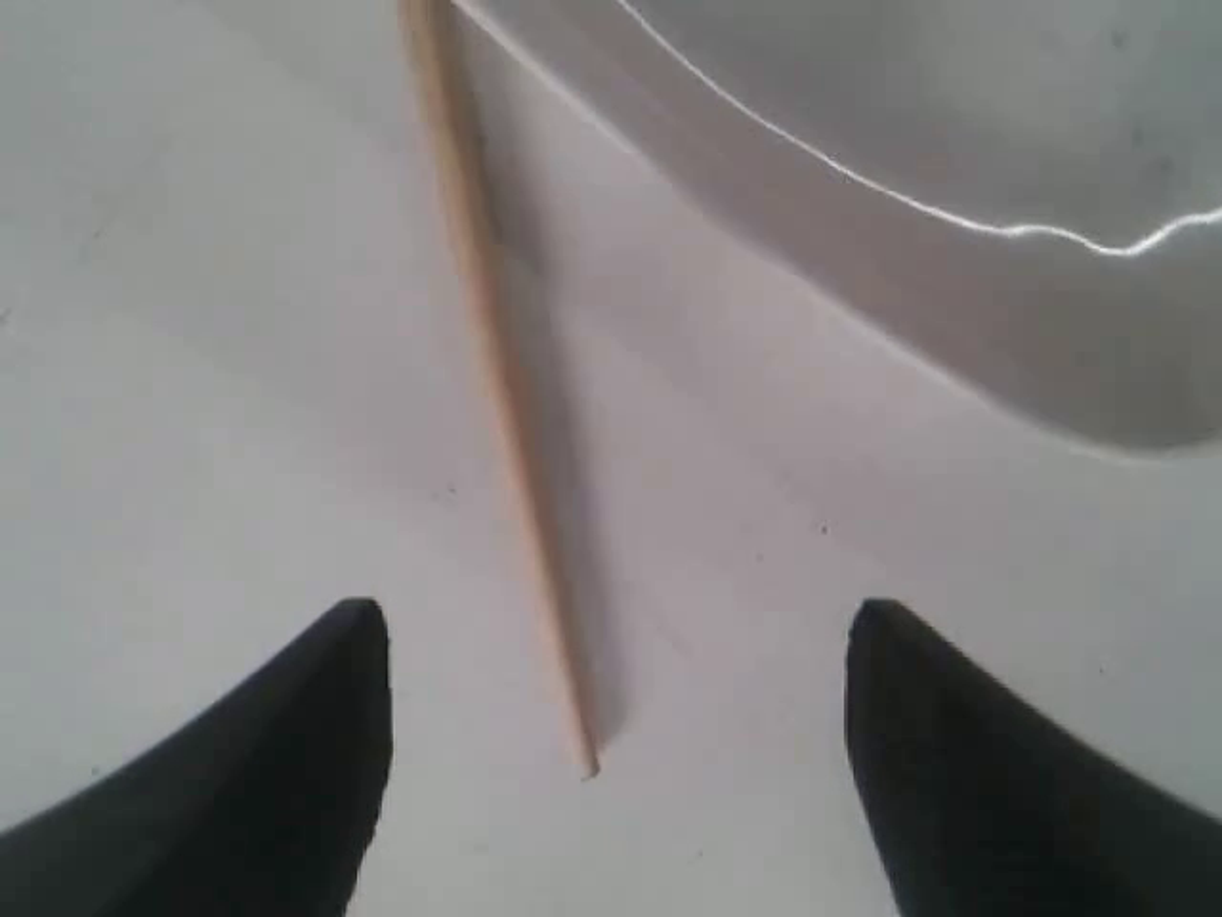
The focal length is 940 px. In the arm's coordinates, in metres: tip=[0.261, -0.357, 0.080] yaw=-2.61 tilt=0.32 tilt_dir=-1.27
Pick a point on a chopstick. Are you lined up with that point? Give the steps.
Chopstick: pixel (499, 400)
Spot straight below the gripper: (596, 581)
Error right in the image ≈ -0.017 m
Error up in the image ≈ 0.032 m
Image right, in the arm's axes = (cos(yaw), sin(yaw)) = (cos(-2.61), sin(-2.61)) = (-0.862, -0.507)
Image up, in the arm's axes = (-sin(yaw), cos(yaw)) = (0.507, -0.862)
Move = error right · image right + error up · image up = -0.017 · (-0.862, -0.507) + 0.032 · (0.507, -0.862) = (0.031, -0.019) m
Target = tip + move = (0.261, -0.357) + (0.031, -0.019) = (0.292, -0.376) m
Distance to move = √(0.031² + (-0.019)²) = 0.036 m
Lined up (within 0.02 m)? 0.036 ≥ 0.02, so no
